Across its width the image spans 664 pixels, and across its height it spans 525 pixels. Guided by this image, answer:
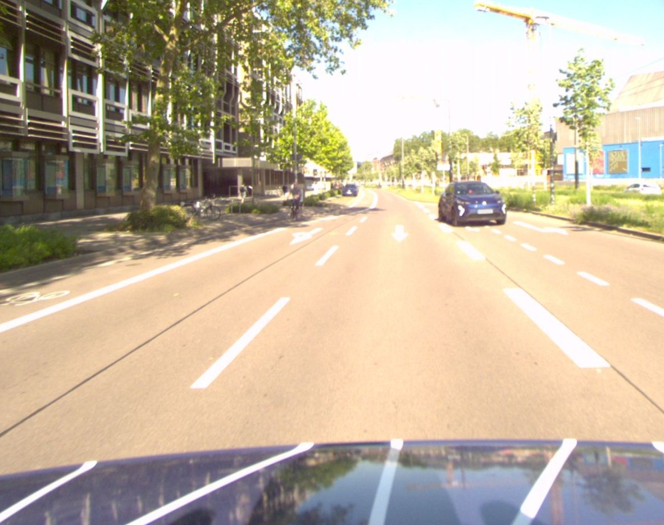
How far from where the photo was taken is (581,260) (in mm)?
9644

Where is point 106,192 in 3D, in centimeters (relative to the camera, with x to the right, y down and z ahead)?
(-1120, -371, 2757)

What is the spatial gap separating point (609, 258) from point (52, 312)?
961cm

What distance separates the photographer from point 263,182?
58454 millimetres

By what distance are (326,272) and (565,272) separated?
4379 mm

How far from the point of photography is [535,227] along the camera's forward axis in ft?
52.6

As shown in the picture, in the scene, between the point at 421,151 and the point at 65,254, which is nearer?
the point at 65,254

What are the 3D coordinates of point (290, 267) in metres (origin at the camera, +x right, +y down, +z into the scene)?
(-0.75, 0.06, 10.83)

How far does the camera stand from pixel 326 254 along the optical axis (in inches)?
488

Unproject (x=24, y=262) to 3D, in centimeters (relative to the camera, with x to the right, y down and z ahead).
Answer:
(-613, -10, 1150)

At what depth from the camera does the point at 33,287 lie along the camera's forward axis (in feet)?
34.2

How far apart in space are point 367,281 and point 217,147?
41.0m

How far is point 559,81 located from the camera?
1664cm

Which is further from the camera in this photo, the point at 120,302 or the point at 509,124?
the point at 509,124

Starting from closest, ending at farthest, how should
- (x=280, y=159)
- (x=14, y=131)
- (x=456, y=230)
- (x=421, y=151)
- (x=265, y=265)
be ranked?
(x=265, y=265)
(x=456, y=230)
(x=14, y=131)
(x=280, y=159)
(x=421, y=151)

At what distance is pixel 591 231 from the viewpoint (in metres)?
14.3

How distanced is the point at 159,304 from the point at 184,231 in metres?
12.0

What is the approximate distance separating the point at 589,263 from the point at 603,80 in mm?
10676

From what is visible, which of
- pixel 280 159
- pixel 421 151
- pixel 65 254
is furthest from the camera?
pixel 421 151

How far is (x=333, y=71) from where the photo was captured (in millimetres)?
17954

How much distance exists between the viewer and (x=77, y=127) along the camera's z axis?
24.9 m

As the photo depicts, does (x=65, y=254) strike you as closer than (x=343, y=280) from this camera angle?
No

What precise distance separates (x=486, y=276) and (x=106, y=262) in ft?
30.2
